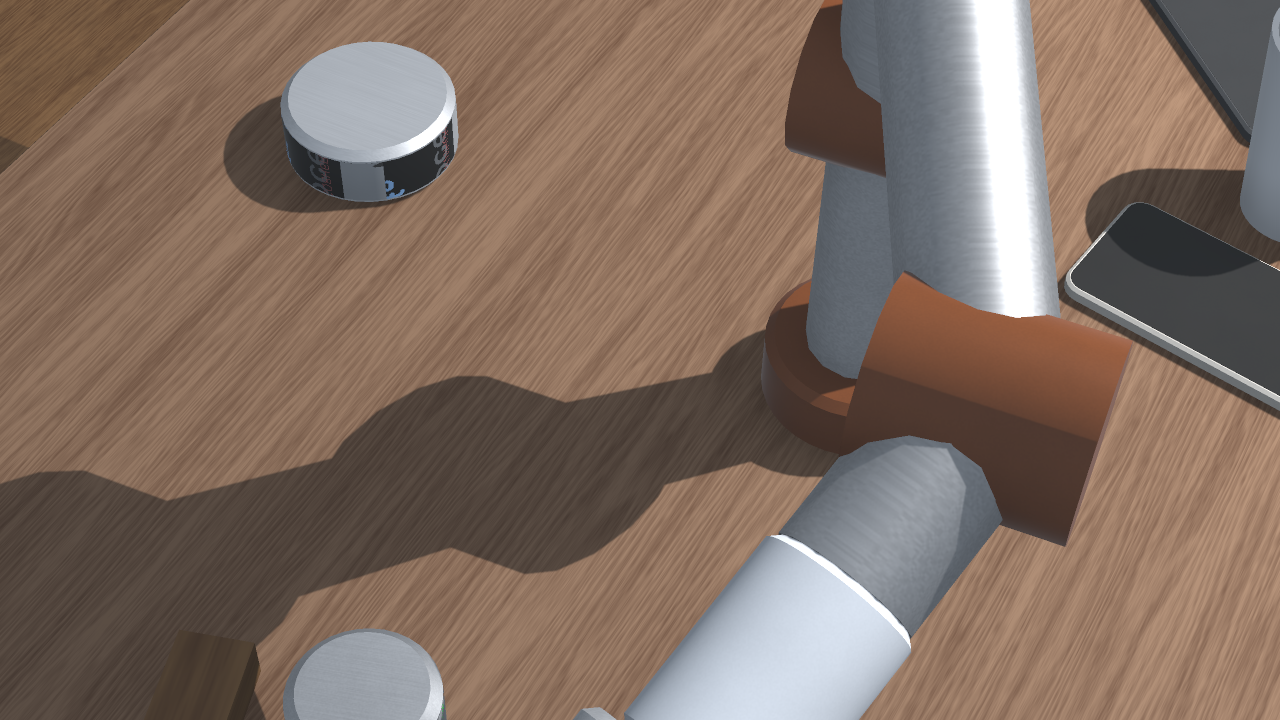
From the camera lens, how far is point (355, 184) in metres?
1.008

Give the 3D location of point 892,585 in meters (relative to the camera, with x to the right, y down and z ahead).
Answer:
(0.072, 0.065, 0.602)

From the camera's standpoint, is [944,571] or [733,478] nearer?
[944,571]

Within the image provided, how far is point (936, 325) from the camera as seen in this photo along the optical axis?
0.615 m

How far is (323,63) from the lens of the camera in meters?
1.035

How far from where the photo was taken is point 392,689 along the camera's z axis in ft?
2.276

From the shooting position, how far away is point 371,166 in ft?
3.279

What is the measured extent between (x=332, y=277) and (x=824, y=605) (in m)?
0.454

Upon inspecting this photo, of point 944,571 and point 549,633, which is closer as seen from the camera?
point 944,571

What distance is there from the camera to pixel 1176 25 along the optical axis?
110.6 centimetres

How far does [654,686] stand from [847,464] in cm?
8.6

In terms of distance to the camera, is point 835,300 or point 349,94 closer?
point 835,300

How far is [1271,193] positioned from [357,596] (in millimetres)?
470

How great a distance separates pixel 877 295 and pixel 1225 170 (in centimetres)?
27.2

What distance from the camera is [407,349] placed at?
3.160 ft

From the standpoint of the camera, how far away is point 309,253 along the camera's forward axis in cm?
100.1

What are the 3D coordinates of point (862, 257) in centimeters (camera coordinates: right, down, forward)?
(9.0, -4.2, 85.3)
